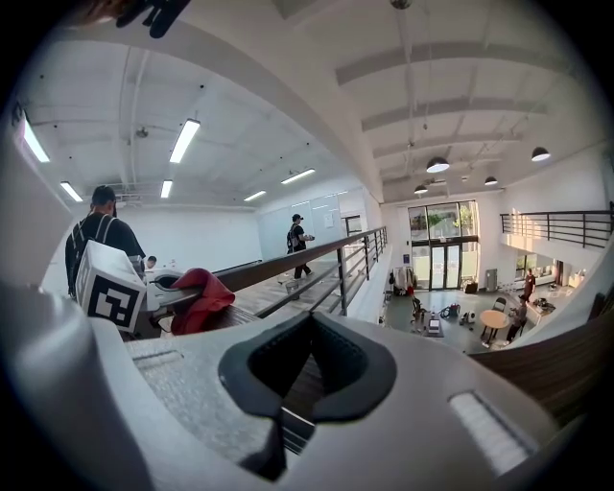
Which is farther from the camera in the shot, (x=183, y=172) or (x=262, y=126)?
(x=183, y=172)

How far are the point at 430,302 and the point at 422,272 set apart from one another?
5.315 feet

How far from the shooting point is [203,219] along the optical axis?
498.4 cm

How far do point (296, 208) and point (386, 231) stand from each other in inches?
177.08

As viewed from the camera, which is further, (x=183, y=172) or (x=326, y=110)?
(x=183, y=172)

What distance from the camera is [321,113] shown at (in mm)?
1100

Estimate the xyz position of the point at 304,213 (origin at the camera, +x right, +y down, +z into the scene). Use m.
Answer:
(-0.293, -1.125, 5.491)

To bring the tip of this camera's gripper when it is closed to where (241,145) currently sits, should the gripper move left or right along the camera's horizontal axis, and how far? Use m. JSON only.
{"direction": "left", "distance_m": 1.869}

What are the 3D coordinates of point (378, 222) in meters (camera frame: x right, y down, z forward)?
(2.734, -0.812, 5.661)

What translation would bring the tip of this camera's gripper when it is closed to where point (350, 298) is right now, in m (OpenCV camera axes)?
(0.481, 0.642, 1.589)

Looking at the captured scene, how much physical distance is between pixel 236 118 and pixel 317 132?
7.805 ft

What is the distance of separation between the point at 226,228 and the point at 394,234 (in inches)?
308.99

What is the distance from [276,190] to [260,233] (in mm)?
2178

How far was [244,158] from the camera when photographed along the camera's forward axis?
3.831 metres

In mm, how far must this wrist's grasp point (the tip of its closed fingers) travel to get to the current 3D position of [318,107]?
1609

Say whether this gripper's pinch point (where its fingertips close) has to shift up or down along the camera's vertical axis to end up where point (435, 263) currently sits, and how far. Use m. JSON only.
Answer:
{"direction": "down", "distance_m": 0.977}

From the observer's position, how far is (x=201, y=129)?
7.208ft

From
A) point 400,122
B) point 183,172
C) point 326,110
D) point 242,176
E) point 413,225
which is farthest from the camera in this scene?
point 413,225

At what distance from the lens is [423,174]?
16.764ft

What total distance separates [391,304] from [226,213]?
8352 mm

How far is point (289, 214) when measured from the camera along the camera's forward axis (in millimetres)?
5845

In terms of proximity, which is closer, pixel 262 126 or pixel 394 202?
pixel 262 126

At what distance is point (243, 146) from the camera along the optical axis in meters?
3.252

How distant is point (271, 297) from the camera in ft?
8.975

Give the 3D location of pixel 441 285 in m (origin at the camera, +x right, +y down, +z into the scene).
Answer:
(6.604, 2.183, 5.787)

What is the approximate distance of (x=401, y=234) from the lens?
6.457m

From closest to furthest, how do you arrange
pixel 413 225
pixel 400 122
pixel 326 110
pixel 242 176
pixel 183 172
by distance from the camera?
pixel 326 110
pixel 400 122
pixel 183 172
pixel 242 176
pixel 413 225
